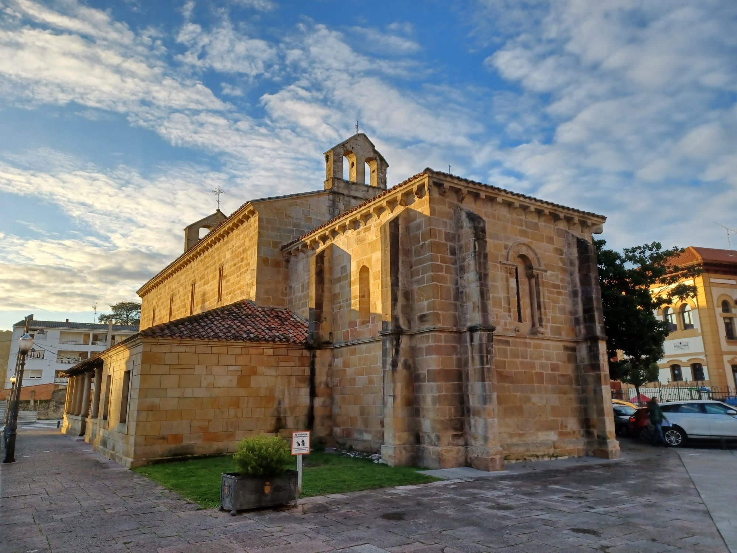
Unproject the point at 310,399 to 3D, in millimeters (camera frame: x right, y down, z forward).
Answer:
(-1850, 3892, 15867)

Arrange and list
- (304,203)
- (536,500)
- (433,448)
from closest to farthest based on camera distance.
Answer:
(536,500), (433,448), (304,203)

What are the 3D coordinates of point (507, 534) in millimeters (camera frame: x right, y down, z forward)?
(1826, 3397, 6594)

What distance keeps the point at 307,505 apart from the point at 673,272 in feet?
81.2

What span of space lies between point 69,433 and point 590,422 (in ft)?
79.8

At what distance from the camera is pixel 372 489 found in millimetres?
9625

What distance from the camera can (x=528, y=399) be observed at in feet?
44.5

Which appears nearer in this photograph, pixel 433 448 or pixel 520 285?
pixel 433 448

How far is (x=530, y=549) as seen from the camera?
19.7 feet

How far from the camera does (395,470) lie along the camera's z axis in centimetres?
1135

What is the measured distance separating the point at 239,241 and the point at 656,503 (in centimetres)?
1700

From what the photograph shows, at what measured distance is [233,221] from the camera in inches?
820

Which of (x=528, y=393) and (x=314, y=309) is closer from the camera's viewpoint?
(x=528, y=393)

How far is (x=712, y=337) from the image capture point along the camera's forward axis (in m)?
30.8

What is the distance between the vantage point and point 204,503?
27.3 feet

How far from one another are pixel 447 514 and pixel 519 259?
8750 millimetres

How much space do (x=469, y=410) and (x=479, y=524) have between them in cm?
501

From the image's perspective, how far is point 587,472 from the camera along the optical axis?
1171cm

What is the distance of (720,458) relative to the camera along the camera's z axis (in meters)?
13.9

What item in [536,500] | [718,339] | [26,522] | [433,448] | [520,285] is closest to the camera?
[26,522]

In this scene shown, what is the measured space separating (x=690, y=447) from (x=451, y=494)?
11.9m

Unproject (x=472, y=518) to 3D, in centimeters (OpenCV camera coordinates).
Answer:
(155, 359, 743)

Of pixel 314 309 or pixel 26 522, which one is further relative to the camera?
pixel 314 309
